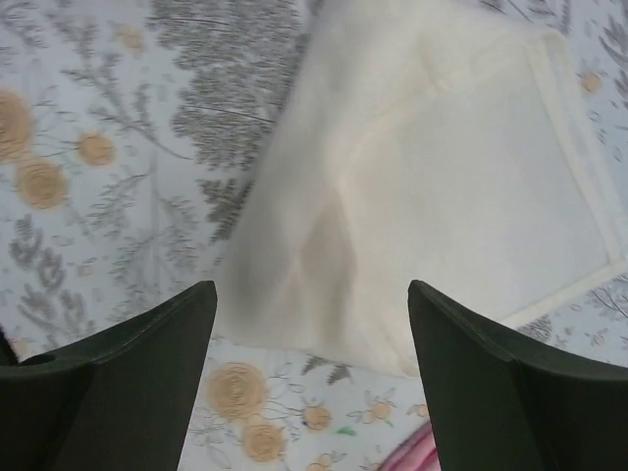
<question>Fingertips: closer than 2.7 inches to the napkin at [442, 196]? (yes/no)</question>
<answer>no</answer>
